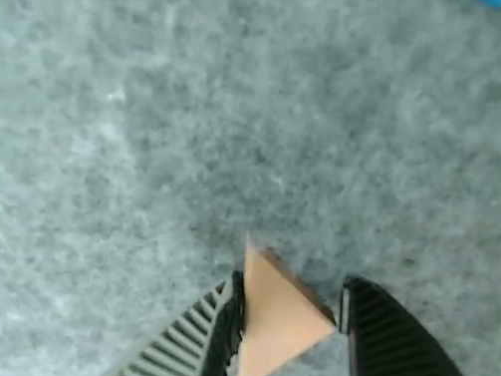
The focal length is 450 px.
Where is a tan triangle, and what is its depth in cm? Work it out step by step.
Pixel: (276, 330)
Edge pixels: (244, 317), (333, 323)
Apparent size = sqrt((333 - 244)**2 + (323 - 317)**2) = 89 px
Physical size ~ 2.4 cm
Depth = focal length * physical size / apparent size = 450 * 2.4 / 89 = 12.1 cm
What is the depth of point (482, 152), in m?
0.105
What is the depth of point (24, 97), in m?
0.097
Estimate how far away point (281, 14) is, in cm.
9.1
